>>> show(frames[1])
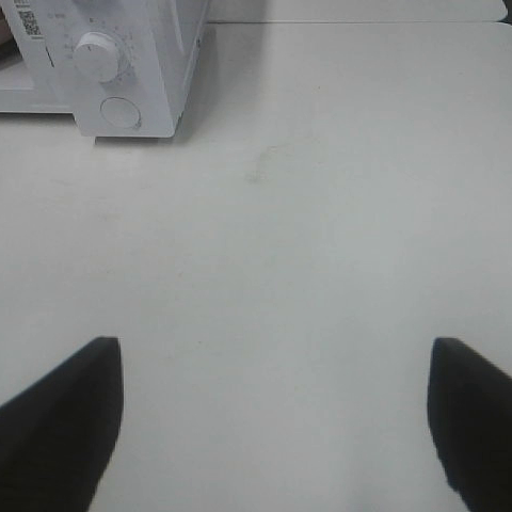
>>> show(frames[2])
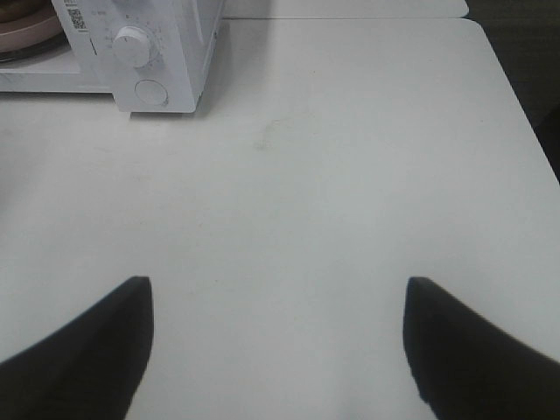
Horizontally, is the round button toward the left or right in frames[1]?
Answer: Left.
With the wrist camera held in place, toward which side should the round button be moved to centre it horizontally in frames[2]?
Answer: Right.
